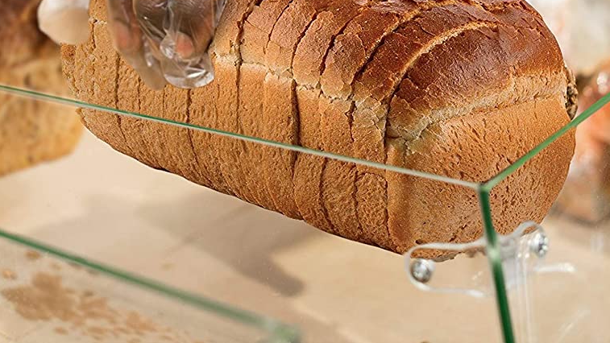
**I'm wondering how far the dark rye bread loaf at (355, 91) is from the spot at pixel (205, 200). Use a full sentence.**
From the spot at pixel (205, 200) to the dark rye bread loaf at (355, 91) it is 7.3 cm.

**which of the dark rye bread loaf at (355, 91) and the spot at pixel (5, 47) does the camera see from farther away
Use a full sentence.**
When the dark rye bread loaf at (355, 91) and the spot at pixel (5, 47) are compared by camera distance, the farther is the spot at pixel (5, 47).

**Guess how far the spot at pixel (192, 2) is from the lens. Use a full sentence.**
In camera coordinates, the spot at pixel (192, 2) has a depth of 79.4 cm.

